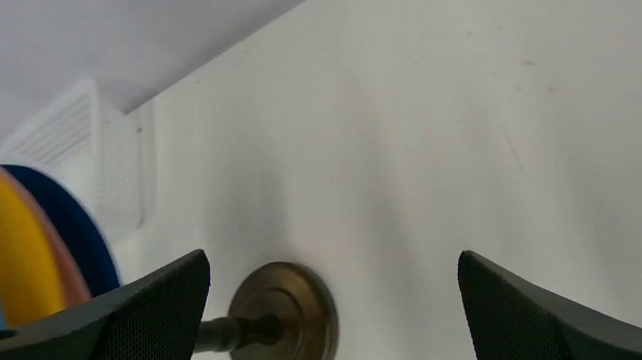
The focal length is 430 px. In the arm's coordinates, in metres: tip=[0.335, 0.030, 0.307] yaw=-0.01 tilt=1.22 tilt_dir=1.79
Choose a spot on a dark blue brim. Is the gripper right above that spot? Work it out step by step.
Dark blue brim: pixel (79, 232)
Where the gripper would land: (502, 297)
Error right in the image ≈ -0.152 m
Error up in the image ≈ 0.023 m
Image right, in the arm's axes = (cos(yaw), sin(yaw)) = (cos(-0.01), sin(-0.01)) = (1.000, -0.010)
Image up, in the arm's axes = (-sin(yaw), cos(yaw)) = (0.010, 1.000)
Move = error right × image right + error up × image up = -0.152 × (1.000, -0.010) + 0.023 × (0.010, 1.000) = (-0.152, 0.025) m
Goal = tip + move = (0.335, 0.030) + (-0.152, 0.025) = (0.183, 0.055) m
Length of the move = √((-0.152)² + 0.025²) = 0.154 m
Lined up (within 0.02 m)? 0.154 ≥ 0.02, so no
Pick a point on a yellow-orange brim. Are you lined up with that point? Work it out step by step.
Yellow-orange brim: pixel (14, 240)
Where the gripper would land: (502, 297)
Error right in the image ≈ -0.149 m
Error up in the image ≈ 0.015 m
Image right, in the arm's axes = (cos(yaw), sin(yaw)) = (cos(-0.01), sin(-0.01)) = (1.000, -0.010)
Image up, in the arm's axes = (-sin(yaw), cos(yaw)) = (0.010, 1.000)
Move = error right × image right + error up × image up = -0.149 × (1.000, -0.010) + 0.015 × (0.010, 1.000) = (-0.149, 0.016) m
Goal = tip + move = (0.335, 0.030) + (-0.149, 0.016) = (0.186, 0.046) m
Length of the move = √((-0.149)² + 0.016²) = 0.150 m
Lined up (within 0.02 m)? 0.150 ≥ 0.02, so no
